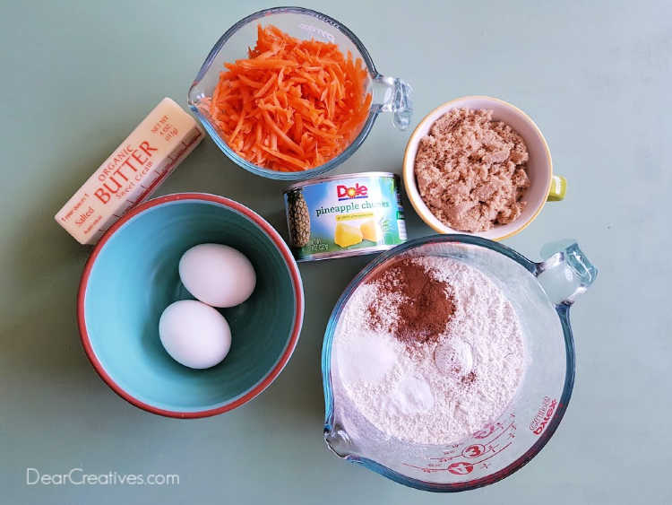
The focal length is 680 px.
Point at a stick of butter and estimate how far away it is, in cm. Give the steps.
Location: (131, 171)
Edge pixels: (68, 232), (188, 114)
Span in pixels = √((188 − 68)² + (232 − 114)²) = 168 px
Real span ≈ 11.9 cm
Depth = focal length × real span ÷ span in pixels = 680 × 11.9 ÷ 168 = 48.2 cm
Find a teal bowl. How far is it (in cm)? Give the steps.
Location: (156, 284)
Edge pixels: (77, 309), (303, 300)
Span in pixels = √((303 − 77)² + (309 − 300)²) = 226 px
Real span ≈ 15.4 cm
Depth = focal length × real span ÷ span in pixels = 680 × 15.4 ÷ 226 = 46.3 cm
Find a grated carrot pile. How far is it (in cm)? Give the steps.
Location: (289, 102)
Edge pixels: (209, 111), (370, 93)
Span in pixels = √((370 − 209)² + (111 − 93)²) = 162 px
Real span ≈ 11.1 cm
Depth = focal length × real span ÷ span in pixels = 680 × 11.1 ÷ 162 = 46.6 cm
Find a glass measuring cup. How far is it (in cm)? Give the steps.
Location: (529, 402)
Edge pixels: (383, 474), (582, 254)
Span in pixels = √((582 − 383)² + (474 − 254)²) = 297 px
Real span ≈ 20.4 cm
Depth = focal length × real span ÷ span in pixels = 680 × 20.4 ÷ 297 = 46.7 cm
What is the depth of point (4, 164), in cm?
52.0
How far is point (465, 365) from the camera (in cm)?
46.3
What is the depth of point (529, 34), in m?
0.54
